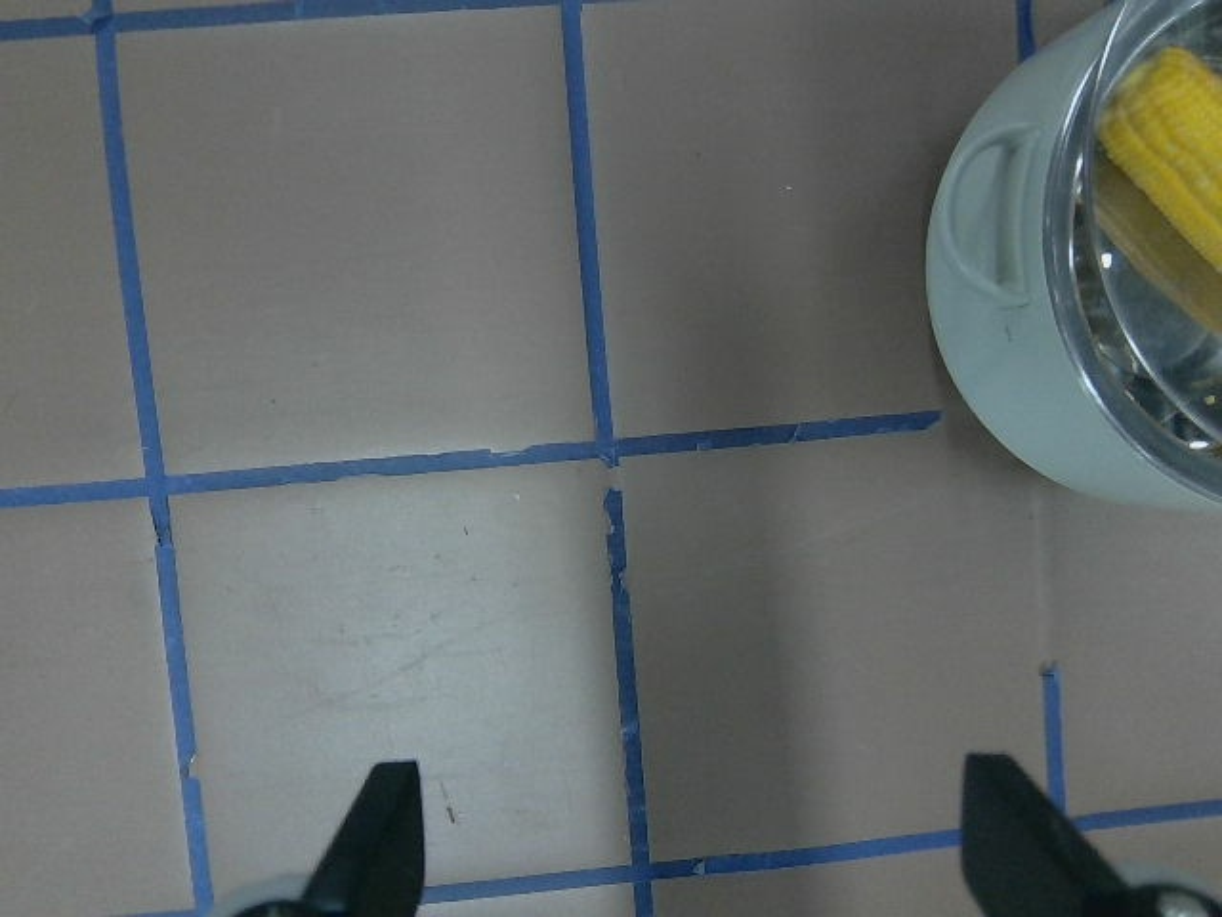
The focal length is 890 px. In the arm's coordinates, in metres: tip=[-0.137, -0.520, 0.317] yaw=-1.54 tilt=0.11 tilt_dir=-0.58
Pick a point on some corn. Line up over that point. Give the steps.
Corn: at (1159, 125)
Spot straight below the gripper: (607, 554)
Offset right in the picture ≈ 0.243 m
Offset up in the picture ≈ 0.195 m
Picture right, in the arm's axes = (cos(yaw), sin(yaw)) = (cos(-1.54), sin(-1.54)) = (0.031, -1.000)
Picture up, in the arm's axes = (-sin(yaw), cos(yaw)) = (1.000, 0.031)
Move = offset right × picture right + offset up × picture up = 0.243 × (0.031, -1.000) + 0.195 × (1.000, 0.031) = (0.203, -0.237) m
Goal = tip + move = (-0.137, -0.520) + (0.203, -0.237) = (0.066, -0.757) m
Distance to move = √(0.203² + (-0.237)²) = 0.312 m
Lined up already (within 0.02 m)? 0.312 ≥ 0.02, so no
